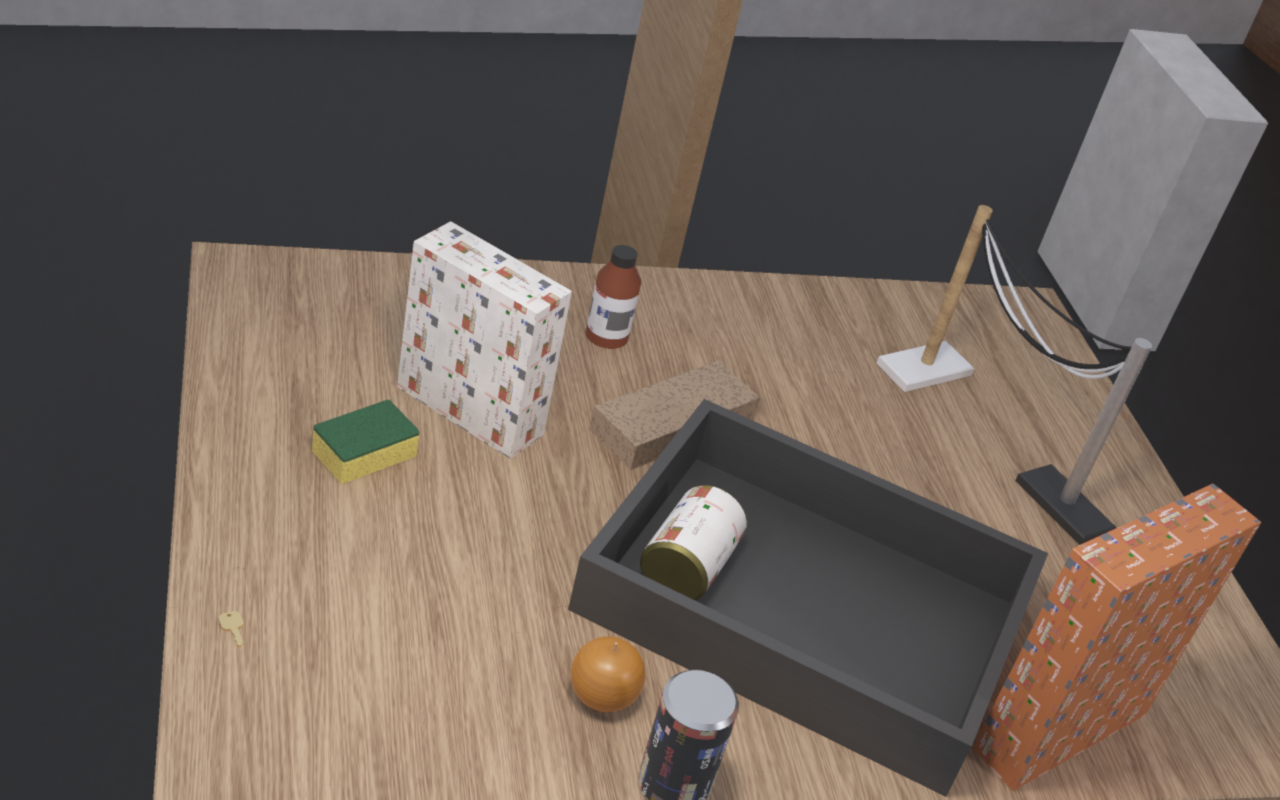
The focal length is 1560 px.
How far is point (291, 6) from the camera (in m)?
4.167
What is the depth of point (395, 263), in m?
1.936
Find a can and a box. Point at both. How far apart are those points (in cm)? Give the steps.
Can: at (695, 541), depth ≈ 153.7 cm
Box: at (1112, 632), depth ≈ 135.0 cm
Offset in the image plane ≈ 35.9 cm
Depth offset = 153.7 − 135.0 = 18.7 cm
Distance = √(offset in the image plane² + depth offset²) = √(35.9² + 18.7²) = 40.5 cm
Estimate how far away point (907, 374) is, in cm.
193.1
